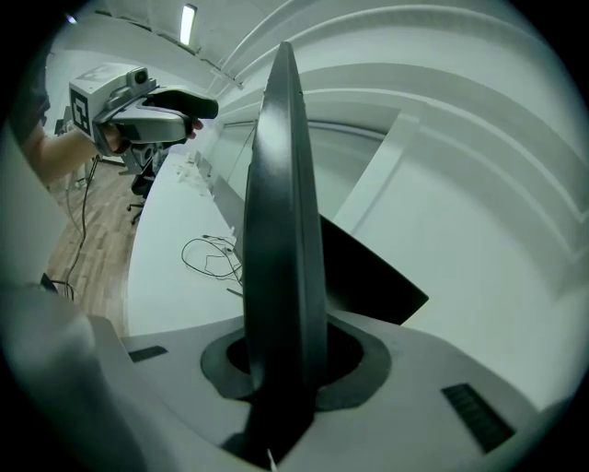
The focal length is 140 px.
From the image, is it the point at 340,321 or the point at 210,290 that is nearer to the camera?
the point at 340,321

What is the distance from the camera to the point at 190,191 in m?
1.186

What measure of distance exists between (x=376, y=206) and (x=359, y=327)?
1.745ft

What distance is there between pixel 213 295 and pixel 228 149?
2457 millimetres

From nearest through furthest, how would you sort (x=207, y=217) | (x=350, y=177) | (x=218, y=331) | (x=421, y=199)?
(x=218, y=331) < (x=421, y=199) < (x=350, y=177) < (x=207, y=217)

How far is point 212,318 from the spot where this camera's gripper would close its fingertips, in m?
0.504

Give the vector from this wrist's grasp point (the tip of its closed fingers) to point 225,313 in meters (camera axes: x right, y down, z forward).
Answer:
(-0.273, 0.239, 0.364)

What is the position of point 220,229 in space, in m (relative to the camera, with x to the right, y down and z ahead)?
(-0.559, -0.074, 0.942)

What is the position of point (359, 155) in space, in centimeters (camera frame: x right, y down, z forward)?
(37.6, -50.3, 71.8)

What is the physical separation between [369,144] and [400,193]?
1.534 feet

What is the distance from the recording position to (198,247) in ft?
2.238

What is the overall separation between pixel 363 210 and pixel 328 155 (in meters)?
0.568

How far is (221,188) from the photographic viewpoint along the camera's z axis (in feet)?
3.963

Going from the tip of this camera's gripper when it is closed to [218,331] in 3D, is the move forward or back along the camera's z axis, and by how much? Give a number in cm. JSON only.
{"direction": "back", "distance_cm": 4.4}

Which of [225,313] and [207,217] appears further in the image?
[207,217]

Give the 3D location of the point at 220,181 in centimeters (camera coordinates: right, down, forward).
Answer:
(-77.4, -58.9, 124.7)

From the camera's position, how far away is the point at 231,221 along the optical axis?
1.011m

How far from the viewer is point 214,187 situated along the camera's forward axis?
131.8cm

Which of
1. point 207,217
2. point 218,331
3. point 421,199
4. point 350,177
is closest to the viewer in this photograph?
point 218,331

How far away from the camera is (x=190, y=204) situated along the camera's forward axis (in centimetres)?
100.7

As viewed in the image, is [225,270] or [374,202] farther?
[225,270]

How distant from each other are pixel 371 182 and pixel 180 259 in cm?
91.9

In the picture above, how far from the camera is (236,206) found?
38.43 inches

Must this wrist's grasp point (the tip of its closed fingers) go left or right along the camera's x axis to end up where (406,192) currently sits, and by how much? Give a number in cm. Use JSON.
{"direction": "right", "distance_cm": 41.3}

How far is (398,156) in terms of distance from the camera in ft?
1.414

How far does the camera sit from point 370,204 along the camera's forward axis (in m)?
0.497

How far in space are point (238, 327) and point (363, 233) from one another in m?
0.536
